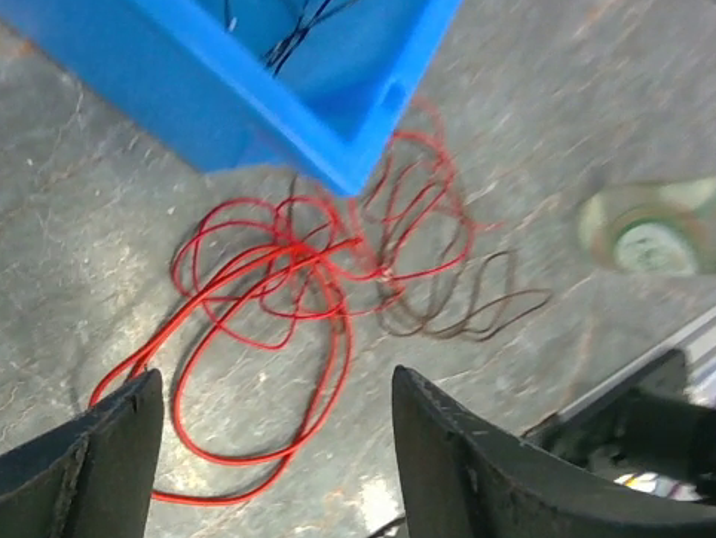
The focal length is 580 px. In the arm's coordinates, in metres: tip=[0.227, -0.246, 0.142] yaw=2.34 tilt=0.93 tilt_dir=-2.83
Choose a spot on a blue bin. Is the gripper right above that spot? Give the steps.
Blue bin: at (174, 33)
Spot straight below the gripper: (128, 336)
Gap right in the picture: about -0.018 m (as if seen from straight overhead; perspective puts the point's pixel right of the landing spot)
Gap up in the picture: about 0.090 m
Picture right, in the arm's axes = (cos(yaw), sin(yaw)) = (cos(2.34), sin(2.34)) = (-0.696, 0.718)
Picture up, in the arm's axes = (-sin(yaw), cos(yaw)) = (-0.718, -0.696)
Move = gap right * picture right + gap up * picture up = -0.018 * (-0.696, 0.718) + 0.090 * (-0.718, -0.696) = (-0.052, -0.076) m
Target = tip + move = (0.227, -0.246) + (-0.052, -0.076) = (0.175, -0.322) m
Distance to move = sqrt((-0.052)^2 + (-0.076)^2) = 0.092 m
Lined up (within 0.02 m)? 0.092 >= 0.02, so no
